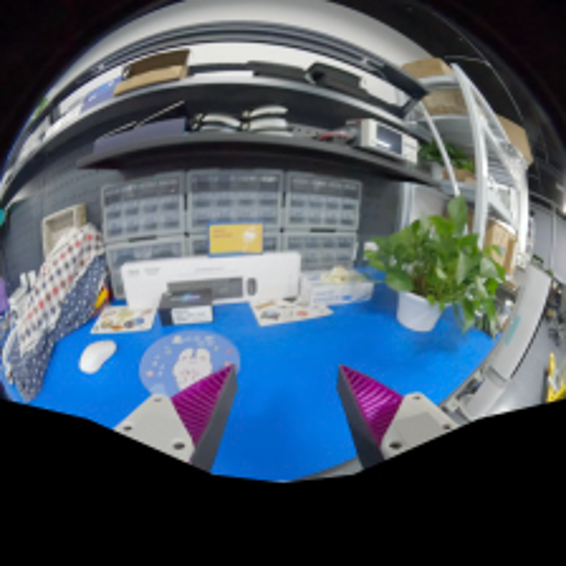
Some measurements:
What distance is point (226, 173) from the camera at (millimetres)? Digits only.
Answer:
548
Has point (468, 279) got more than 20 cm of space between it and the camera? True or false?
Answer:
true
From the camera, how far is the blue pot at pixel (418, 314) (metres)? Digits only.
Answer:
0.491
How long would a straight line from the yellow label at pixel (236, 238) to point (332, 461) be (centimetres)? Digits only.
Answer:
53.7
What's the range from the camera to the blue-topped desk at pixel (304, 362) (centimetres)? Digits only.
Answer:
42.3
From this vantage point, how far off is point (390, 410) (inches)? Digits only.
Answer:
3.4
